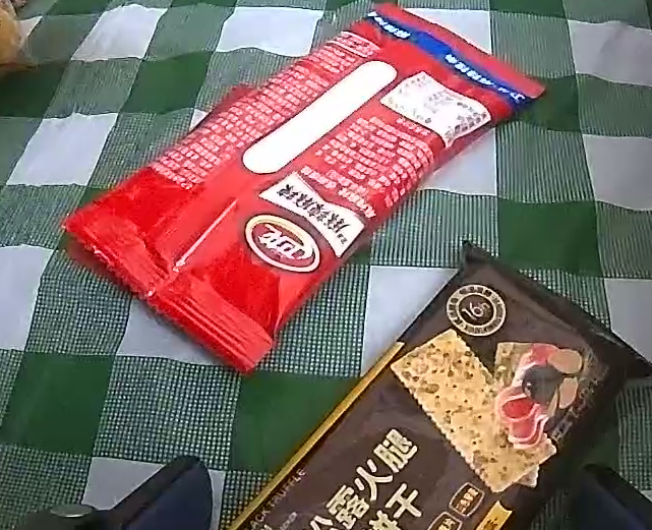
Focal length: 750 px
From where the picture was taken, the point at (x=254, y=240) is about 20.1cm away.
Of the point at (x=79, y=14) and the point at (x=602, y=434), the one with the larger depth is the point at (x=79, y=14).
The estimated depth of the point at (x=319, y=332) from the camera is 19.9cm.
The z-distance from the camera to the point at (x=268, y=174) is 21.0cm.
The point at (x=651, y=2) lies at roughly 27.4cm from the camera.
